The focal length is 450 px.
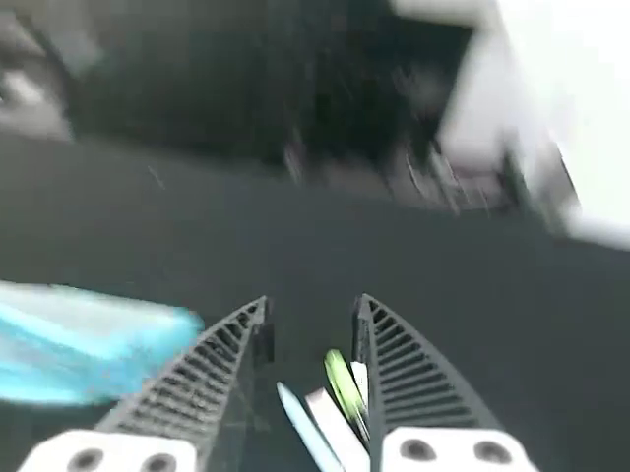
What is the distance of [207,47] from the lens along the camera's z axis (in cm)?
89.5

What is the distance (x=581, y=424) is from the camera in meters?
0.32

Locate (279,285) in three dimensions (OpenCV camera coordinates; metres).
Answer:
(-0.027, 0.049, 0.397)

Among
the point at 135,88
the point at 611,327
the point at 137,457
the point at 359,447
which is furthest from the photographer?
the point at 135,88

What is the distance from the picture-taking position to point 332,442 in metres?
0.30

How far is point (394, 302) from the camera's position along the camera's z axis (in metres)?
0.39

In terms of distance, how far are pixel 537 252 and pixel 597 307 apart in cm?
7.1

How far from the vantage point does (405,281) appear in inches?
16.00

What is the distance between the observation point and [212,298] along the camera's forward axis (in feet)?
1.26

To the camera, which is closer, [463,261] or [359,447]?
[359,447]

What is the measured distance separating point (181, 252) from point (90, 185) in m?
0.15

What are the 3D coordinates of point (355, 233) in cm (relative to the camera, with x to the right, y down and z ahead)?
(4.7, 0.3, 44.8)

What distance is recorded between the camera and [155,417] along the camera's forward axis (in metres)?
0.08

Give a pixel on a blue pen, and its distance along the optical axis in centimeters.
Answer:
(300, 424), 31.3 centimeters

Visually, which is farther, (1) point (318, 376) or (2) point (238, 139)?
(2) point (238, 139)

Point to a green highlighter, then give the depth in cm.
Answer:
(340, 384), 32.8 cm

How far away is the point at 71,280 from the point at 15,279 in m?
0.05

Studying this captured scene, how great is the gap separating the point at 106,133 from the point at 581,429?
975mm

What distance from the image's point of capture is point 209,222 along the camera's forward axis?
450 mm
